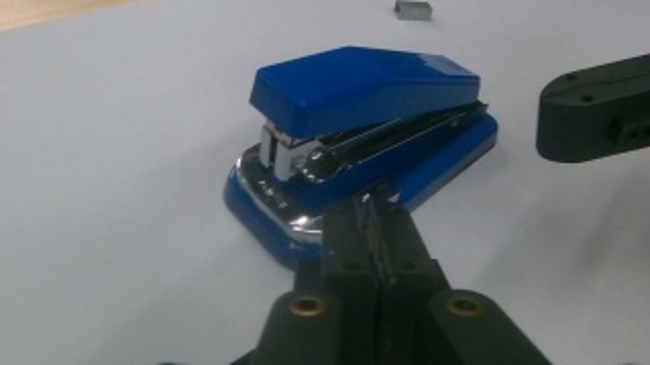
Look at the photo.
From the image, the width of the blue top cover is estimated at 2.7 cm.
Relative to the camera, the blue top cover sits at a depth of 13.4 cm.
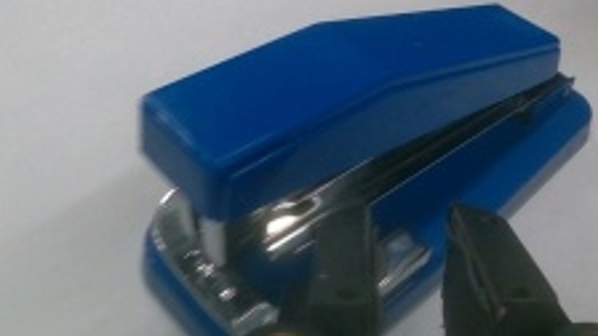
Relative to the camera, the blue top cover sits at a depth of 9.2 cm.
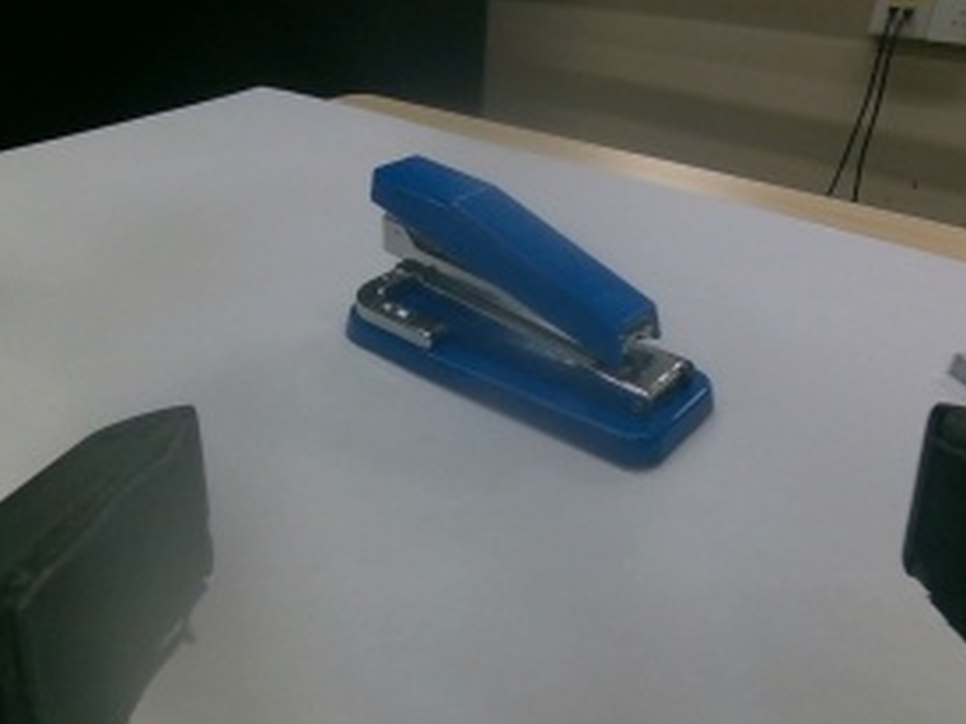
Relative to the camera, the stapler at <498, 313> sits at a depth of 25.6 cm.
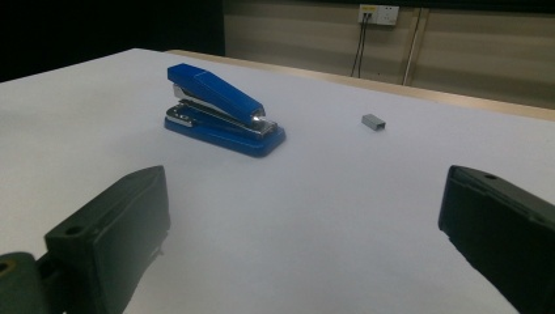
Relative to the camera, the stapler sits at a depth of 28.4 cm.
